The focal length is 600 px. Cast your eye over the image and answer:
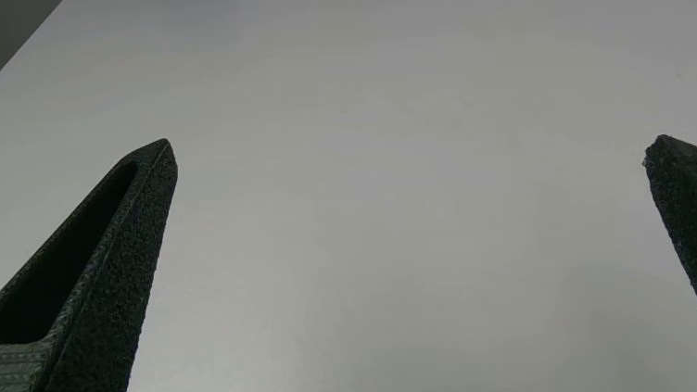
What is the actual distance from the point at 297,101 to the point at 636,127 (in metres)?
0.197

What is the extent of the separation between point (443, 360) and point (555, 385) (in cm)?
4.2

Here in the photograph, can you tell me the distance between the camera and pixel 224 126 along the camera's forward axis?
35.7cm

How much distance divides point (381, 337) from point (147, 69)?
273 mm

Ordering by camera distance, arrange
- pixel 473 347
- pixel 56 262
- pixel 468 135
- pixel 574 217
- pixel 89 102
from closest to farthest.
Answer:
pixel 56 262 → pixel 473 347 → pixel 574 217 → pixel 468 135 → pixel 89 102

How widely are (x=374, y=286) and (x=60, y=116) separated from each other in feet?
0.808

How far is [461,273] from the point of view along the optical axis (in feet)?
0.856

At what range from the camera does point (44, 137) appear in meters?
0.368

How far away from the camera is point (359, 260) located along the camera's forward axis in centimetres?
27.2

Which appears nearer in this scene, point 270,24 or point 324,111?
point 324,111

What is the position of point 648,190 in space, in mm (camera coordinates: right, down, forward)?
(146, -3, 285)

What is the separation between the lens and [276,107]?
367 millimetres

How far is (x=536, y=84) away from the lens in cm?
35.9

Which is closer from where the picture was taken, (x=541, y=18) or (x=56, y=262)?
(x=56, y=262)

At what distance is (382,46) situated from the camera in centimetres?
40.8

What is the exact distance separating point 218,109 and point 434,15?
0.177 metres

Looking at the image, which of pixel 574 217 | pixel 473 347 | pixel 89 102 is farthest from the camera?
pixel 89 102

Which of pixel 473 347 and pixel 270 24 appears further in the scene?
pixel 270 24

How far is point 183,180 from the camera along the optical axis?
12.81 inches

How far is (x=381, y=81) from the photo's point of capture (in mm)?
377

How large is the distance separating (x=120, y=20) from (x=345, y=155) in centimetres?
26.3

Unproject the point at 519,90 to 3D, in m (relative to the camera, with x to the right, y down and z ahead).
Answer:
(0.104, -0.064, 0.356)

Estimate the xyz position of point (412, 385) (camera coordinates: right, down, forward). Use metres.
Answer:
(0.024, 0.071, 0.226)
